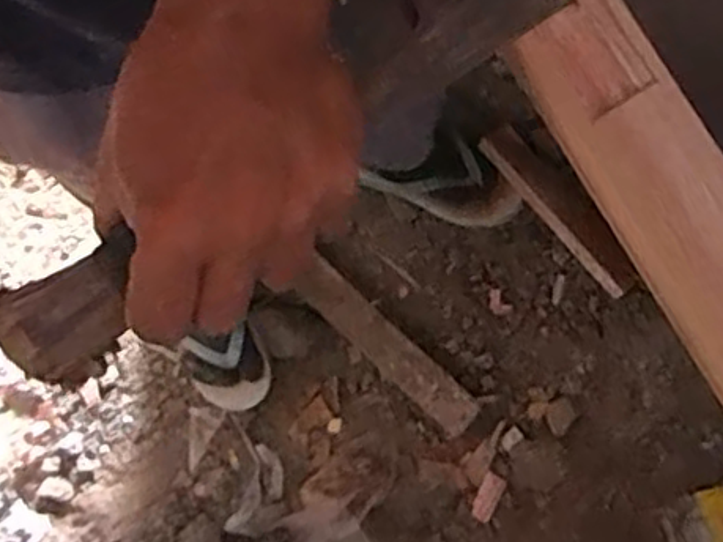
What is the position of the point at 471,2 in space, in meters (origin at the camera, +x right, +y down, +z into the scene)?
(0.043, -0.104, 0.328)

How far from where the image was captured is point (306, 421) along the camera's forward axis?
1.134m

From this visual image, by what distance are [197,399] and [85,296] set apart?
838 millimetres

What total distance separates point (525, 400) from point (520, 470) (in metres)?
0.081

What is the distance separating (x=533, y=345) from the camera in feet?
3.600

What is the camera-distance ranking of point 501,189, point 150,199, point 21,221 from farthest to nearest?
1. point 21,221
2. point 501,189
3. point 150,199

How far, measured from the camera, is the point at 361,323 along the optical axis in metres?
1.079

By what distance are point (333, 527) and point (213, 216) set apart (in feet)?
2.907

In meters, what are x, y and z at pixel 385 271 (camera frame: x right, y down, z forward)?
(0.033, -0.002, 1.135)

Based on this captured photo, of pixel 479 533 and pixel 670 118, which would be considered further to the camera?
pixel 479 533

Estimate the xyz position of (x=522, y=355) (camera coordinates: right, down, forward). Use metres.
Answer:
(0.201, 0.102, 1.099)

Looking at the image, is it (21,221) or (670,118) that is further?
(21,221)

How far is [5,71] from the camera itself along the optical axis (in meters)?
0.499

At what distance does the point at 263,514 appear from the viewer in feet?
3.684

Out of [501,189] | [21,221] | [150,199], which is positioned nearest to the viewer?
[150,199]

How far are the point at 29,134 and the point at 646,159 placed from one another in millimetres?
381

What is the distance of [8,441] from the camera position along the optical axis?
1.138 m

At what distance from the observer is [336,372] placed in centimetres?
113.0

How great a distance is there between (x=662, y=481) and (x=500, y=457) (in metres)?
0.194

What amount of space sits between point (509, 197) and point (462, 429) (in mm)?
280

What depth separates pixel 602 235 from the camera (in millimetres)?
1045

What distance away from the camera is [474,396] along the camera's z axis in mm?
1096

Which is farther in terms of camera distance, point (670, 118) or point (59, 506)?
point (59, 506)
